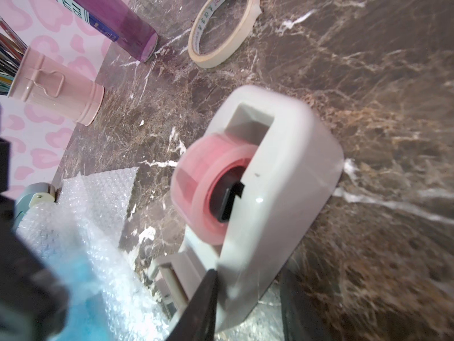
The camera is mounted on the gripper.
To aim at the pale tape roll, where should the TCP go, across and up or down? A rough figure will do.
2 in to the left and 4 in up
